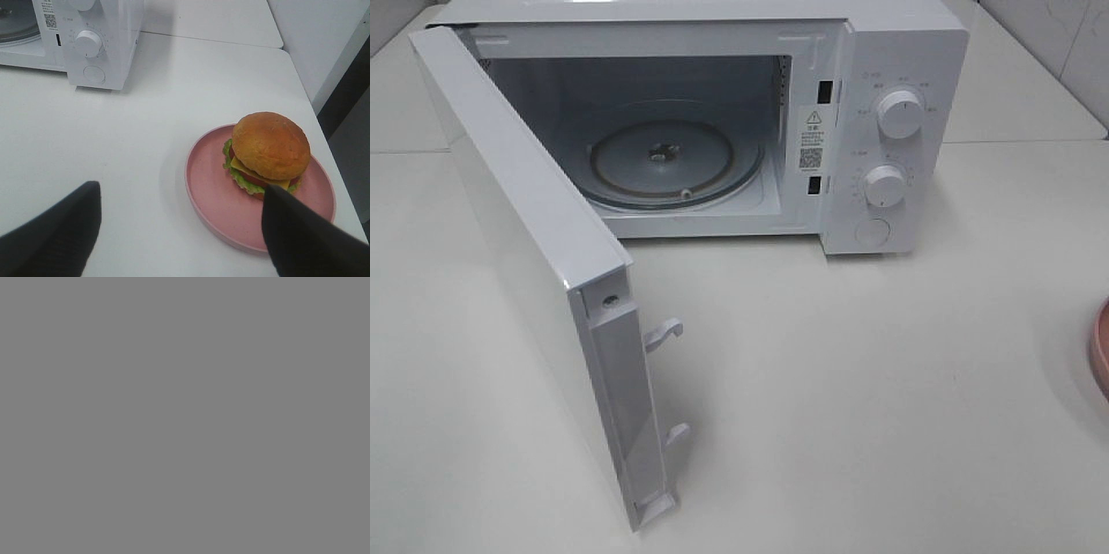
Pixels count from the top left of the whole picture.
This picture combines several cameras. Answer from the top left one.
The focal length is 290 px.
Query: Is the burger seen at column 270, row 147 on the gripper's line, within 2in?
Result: no
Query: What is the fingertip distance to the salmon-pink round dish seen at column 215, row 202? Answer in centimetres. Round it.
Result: approximately 27cm
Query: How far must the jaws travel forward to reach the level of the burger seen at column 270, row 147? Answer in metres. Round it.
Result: approximately 0.21m
